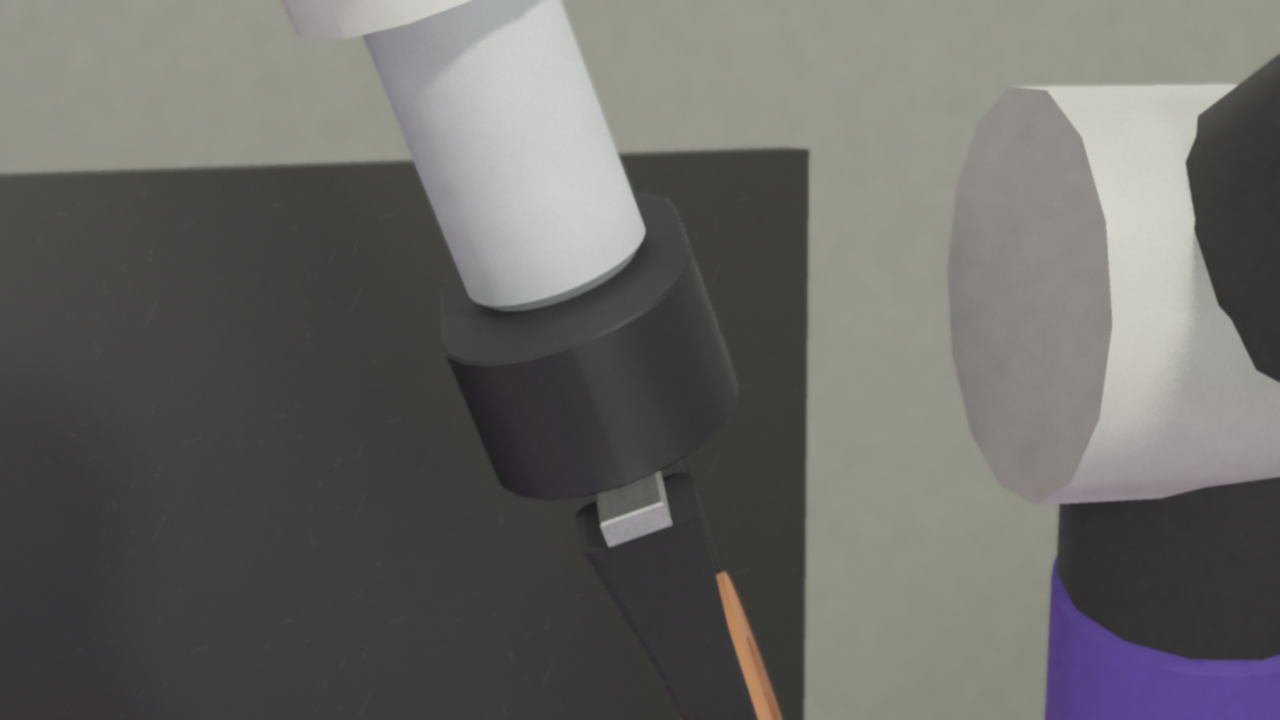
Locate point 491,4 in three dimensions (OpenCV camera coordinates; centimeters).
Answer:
(-3.0, -7.2, 44.2)

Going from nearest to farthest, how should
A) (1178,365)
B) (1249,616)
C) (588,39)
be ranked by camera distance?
1. (1178,365)
2. (1249,616)
3. (588,39)

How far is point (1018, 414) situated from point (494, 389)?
10.8 centimetres

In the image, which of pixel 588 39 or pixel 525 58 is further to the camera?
pixel 588 39

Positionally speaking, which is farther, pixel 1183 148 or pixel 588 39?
pixel 588 39

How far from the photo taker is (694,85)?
10.725 feet

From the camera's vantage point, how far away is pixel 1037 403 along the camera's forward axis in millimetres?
430

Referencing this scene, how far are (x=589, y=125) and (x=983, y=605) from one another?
10.482 feet

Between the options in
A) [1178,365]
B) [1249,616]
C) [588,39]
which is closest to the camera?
[1178,365]

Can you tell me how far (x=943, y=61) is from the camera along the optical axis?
3.410 meters

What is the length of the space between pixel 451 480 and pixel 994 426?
19.57 inches

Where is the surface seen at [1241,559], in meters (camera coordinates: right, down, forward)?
(0.121, 0.040, 0.439)

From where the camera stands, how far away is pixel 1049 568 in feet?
11.839

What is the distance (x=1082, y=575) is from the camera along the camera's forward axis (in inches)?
18.27

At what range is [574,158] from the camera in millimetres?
459

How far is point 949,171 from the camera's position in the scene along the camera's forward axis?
3.441m

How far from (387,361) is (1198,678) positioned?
504 mm

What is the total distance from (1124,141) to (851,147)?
2992mm

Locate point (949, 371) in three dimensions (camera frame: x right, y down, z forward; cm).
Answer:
(49.3, 1.8, 349.0)

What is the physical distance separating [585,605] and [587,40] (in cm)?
231.0

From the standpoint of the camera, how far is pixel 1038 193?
425mm

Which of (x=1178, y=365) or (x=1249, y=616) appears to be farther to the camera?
(x=1249, y=616)

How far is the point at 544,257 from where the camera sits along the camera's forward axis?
1.516 ft
